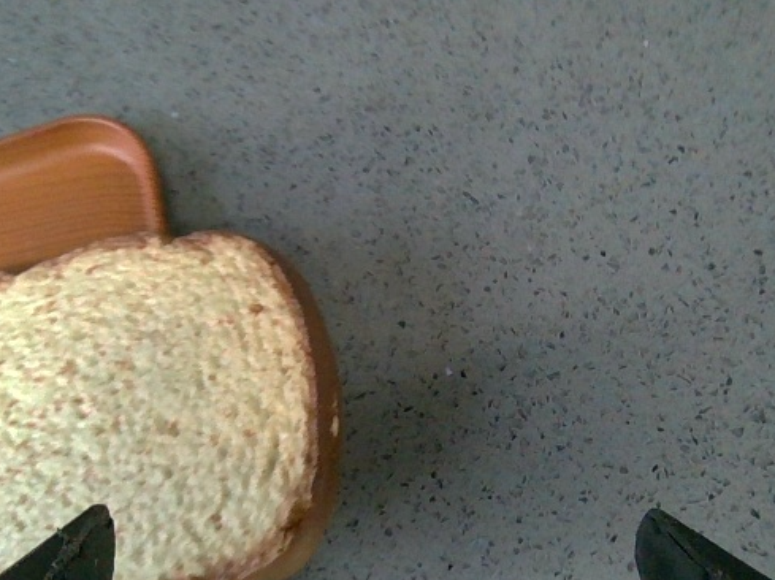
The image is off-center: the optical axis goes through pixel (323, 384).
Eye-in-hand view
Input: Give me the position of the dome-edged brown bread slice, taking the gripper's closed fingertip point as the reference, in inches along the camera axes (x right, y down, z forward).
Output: (-2.3, -1.0, 3.2)
